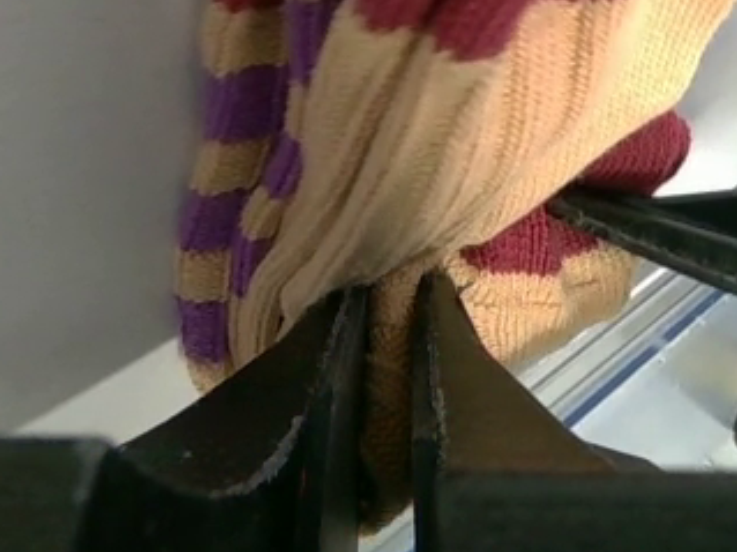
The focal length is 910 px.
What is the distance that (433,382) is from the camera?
97 mm

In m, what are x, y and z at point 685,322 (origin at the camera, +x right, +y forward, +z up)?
(0.133, 0.376, -0.019)

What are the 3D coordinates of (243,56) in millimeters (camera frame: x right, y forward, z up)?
(-15, 110, 27)

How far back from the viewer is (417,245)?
125 millimetres

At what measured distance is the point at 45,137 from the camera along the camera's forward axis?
0.105 m

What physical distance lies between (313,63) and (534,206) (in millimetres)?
48

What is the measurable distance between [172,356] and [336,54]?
0.070 m

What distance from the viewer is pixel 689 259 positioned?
150mm

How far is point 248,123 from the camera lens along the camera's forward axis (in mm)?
117

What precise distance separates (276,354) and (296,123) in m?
0.029

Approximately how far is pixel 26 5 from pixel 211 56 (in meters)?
0.024

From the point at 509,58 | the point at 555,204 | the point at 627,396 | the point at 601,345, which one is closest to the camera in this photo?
the point at 509,58

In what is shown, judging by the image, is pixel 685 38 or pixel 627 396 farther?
pixel 627 396

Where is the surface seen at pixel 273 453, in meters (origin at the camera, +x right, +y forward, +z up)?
(-0.008, 0.078, -0.015)

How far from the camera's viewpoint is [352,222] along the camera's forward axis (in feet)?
0.385

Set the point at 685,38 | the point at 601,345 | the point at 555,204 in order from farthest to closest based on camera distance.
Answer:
1. the point at 601,345
2. the point at 555,204
3. the point at 685,38

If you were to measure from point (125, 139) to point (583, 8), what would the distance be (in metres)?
0.060

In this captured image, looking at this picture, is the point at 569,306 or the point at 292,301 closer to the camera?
the point at 292,301

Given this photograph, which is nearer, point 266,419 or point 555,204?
point 266,419

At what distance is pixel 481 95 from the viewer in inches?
4.16

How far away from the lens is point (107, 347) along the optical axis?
140 millimetres

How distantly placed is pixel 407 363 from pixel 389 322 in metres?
0.019

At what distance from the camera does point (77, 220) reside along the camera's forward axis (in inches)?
4.62
